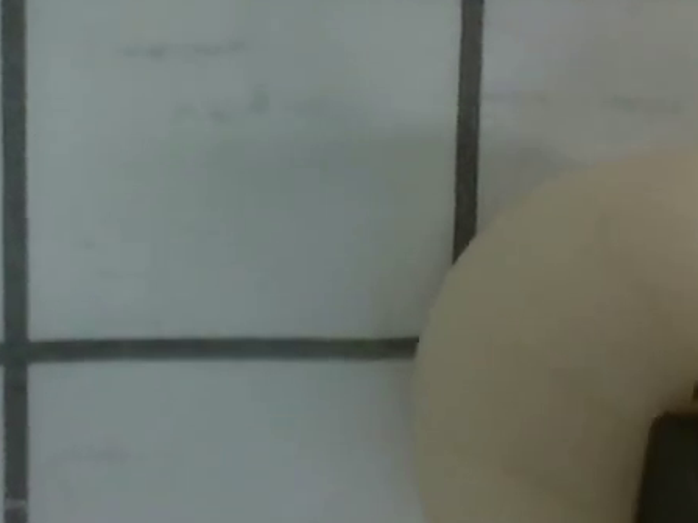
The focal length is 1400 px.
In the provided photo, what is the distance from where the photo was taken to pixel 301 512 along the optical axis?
156 millimetres

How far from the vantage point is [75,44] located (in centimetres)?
14.1

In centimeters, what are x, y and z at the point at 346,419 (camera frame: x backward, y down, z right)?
(-15.5, 1.7, 0.0)

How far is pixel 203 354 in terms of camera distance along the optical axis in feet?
0.492

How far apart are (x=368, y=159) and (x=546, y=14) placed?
2.4 centimetres

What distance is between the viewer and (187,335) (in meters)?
0.149

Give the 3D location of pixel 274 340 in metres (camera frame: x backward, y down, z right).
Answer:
(-0.152, 0.008, -0.008)

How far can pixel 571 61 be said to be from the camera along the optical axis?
0.503 ft

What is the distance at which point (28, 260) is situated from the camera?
0.144 meters

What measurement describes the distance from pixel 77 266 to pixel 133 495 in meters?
0.026

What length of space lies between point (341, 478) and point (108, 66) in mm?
52

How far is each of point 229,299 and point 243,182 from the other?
0.013m

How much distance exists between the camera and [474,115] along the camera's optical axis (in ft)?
0.499

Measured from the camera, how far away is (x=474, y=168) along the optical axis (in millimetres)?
153

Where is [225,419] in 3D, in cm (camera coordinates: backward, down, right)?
(-15.2, 1.7, -1.3)

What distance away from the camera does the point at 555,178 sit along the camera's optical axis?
155 millimetres

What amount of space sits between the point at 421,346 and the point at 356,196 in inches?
0.68

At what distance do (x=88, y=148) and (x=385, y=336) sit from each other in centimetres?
3.8
